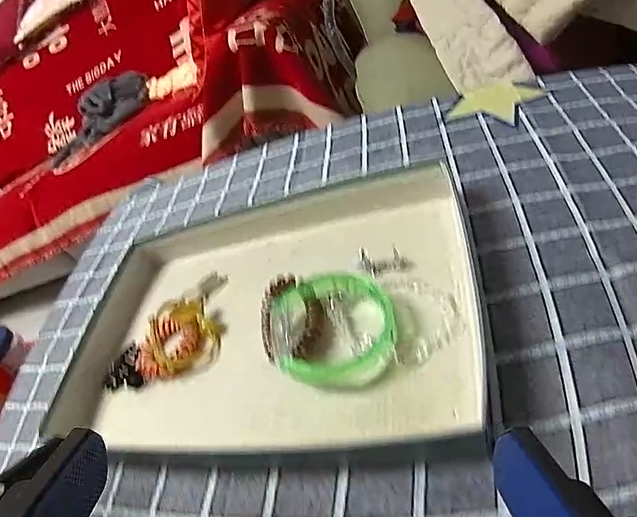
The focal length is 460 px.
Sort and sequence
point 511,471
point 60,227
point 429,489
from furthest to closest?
point 60,227 > point 429,489 > point 511,471

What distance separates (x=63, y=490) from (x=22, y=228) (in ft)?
5.210

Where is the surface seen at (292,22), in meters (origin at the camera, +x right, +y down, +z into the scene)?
(-0.054, -0.553, 0.975)

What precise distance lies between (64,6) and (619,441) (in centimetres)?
195.1

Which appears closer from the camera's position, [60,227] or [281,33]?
[281,33]

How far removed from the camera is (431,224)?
12.80 inches

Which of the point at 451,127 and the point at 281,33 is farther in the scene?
the point at 281,33

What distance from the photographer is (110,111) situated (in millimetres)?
1344

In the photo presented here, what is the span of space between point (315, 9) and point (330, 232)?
1093 millimetres

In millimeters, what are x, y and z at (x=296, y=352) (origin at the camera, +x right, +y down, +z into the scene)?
(-13, 55, 266)

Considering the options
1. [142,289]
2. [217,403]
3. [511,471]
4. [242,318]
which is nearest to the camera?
[511,471]

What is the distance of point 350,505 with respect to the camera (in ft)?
0.654

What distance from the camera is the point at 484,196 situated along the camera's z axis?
328mm

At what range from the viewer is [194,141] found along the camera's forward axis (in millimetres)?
1079

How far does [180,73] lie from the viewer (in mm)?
1389

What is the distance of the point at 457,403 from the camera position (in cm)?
21.9

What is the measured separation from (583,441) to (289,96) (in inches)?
36.01

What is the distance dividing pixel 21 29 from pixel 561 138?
1.976m

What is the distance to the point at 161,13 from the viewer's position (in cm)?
142.3

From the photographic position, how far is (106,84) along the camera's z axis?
137.1cm

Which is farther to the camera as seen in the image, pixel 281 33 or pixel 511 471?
pixel 281 33

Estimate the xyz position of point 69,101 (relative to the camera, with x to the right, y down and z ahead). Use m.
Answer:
(-1.000, -0.668, 1.610)

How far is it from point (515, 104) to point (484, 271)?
0.746 feet
